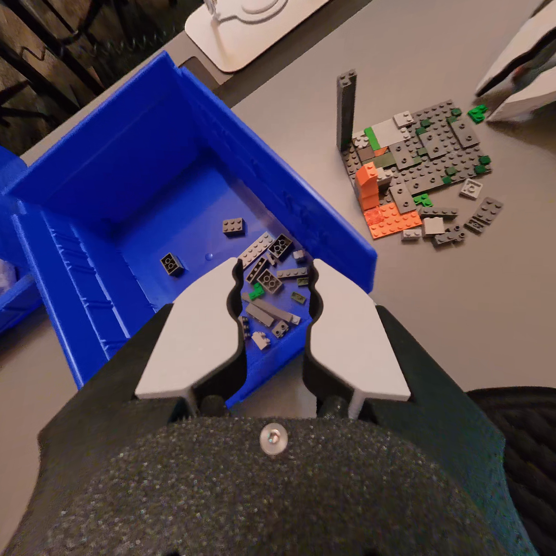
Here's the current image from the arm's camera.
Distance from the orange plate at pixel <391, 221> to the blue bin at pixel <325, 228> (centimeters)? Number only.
10.7
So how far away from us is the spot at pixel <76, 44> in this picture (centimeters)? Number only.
171.1
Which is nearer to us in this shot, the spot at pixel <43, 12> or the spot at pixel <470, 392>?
spot at pixel <470, 392>
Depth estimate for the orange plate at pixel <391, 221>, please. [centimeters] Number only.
24.0
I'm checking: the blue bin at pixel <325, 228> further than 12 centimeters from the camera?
Yes
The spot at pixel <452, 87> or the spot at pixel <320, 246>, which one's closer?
spot at pixel <320, 246>
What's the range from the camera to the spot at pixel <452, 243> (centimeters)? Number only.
22.8
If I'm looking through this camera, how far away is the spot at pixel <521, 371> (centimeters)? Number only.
19.4
